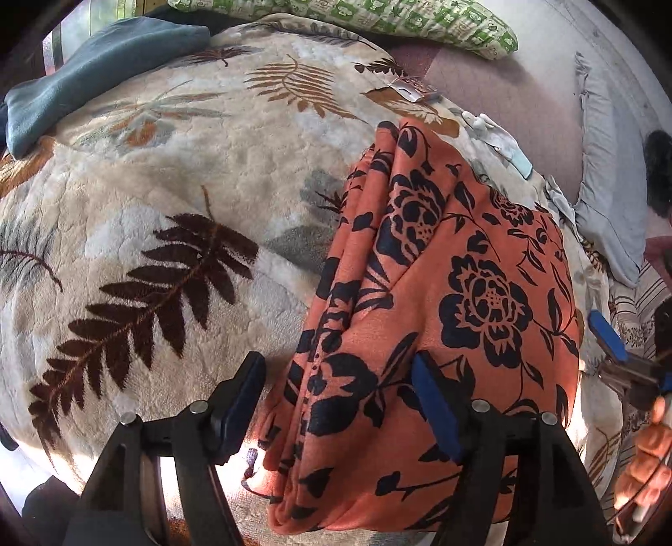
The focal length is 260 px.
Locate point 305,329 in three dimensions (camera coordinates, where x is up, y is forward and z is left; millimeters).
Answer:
(-19, 118, 14)

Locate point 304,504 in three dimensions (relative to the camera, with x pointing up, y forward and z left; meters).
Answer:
(-0.078, 0.069, 0.011)

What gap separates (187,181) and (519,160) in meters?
0.529

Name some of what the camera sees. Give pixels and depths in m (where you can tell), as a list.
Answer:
- green patterned pillow (378,21)
- cream fern-leaf blanket (189,177): 0.141 m
- blue-grey cloth (97,71)
- pale grey cloth (605,177)

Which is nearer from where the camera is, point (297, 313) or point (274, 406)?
point (274, 406)

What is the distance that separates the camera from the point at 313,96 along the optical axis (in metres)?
0.228

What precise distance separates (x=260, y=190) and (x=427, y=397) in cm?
15.7

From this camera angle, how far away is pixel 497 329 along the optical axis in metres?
0.123

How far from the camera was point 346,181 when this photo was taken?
0.619ft

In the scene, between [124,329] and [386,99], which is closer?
[124,329]

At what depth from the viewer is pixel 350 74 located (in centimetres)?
28.3

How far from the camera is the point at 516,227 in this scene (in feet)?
0.584

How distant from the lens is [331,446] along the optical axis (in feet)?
0.254

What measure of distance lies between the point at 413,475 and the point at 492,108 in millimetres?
583

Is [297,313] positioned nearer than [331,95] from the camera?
Yes

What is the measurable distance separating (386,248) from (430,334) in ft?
0.147

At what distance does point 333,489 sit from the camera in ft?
0.246

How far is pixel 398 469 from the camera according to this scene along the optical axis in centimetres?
8.5
